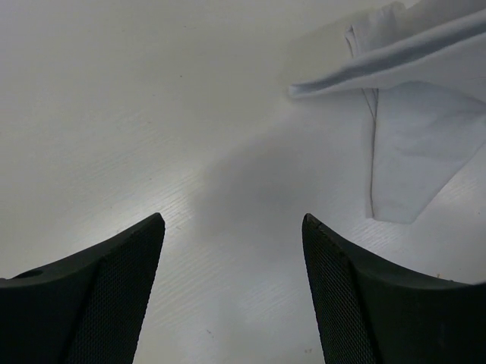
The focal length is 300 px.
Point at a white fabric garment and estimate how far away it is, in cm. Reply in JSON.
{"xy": [427, 108], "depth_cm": 37.3}
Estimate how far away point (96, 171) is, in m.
0.337
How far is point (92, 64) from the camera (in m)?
0.338
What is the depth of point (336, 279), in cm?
9.4
